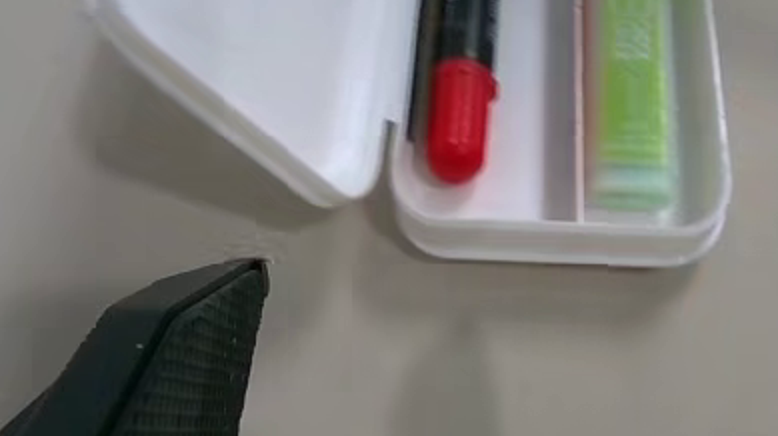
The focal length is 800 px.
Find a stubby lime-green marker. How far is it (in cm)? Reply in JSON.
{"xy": [633, 177], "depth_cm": 20.4}
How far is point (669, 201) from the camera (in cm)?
20.4
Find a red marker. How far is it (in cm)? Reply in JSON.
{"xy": [465, 83], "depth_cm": 21.7}
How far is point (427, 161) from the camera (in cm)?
21.3
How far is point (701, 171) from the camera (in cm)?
20.5
